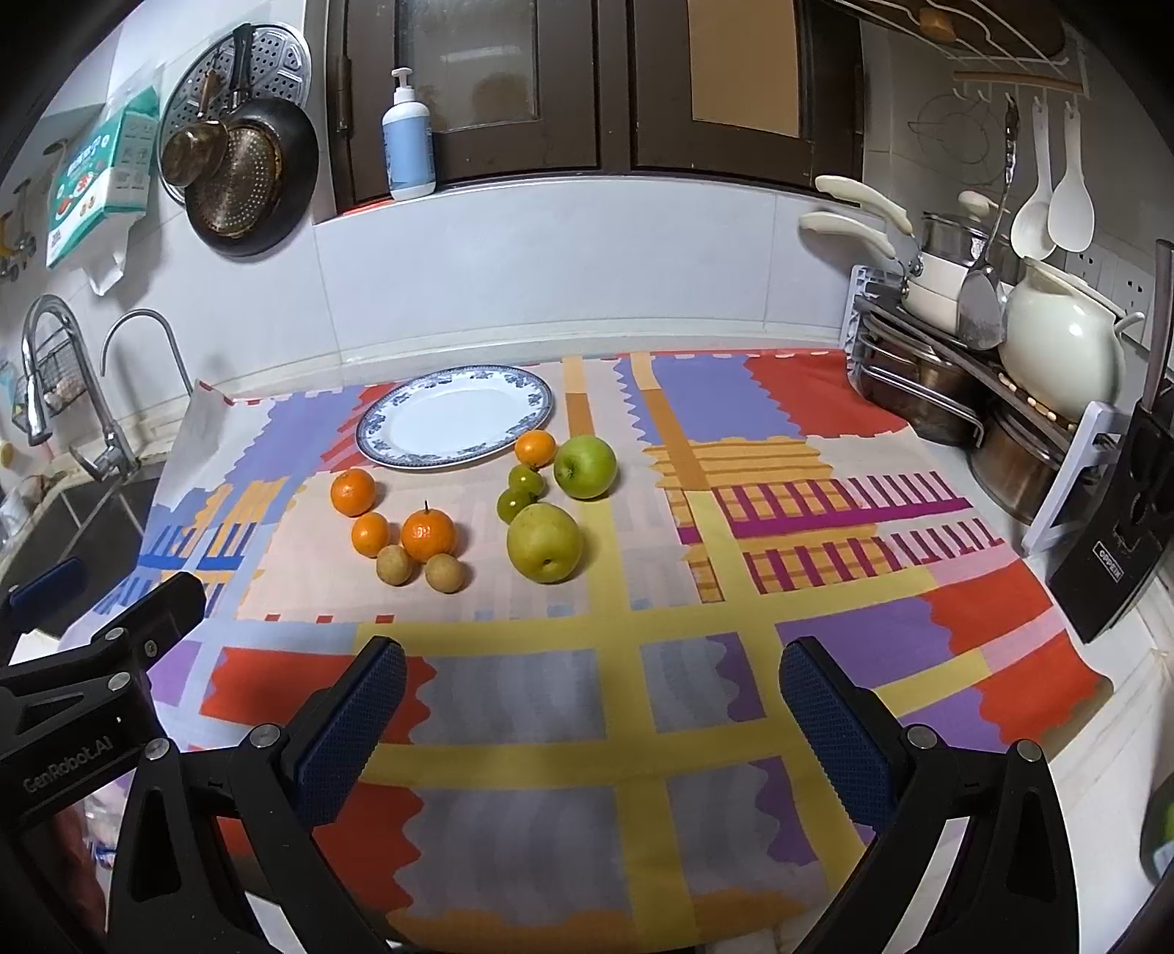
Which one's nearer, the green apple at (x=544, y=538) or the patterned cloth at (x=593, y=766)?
The patterned cloth
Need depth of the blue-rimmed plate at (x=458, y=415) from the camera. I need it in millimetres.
About 480 mm
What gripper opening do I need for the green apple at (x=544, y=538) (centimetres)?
About 4.9 cm
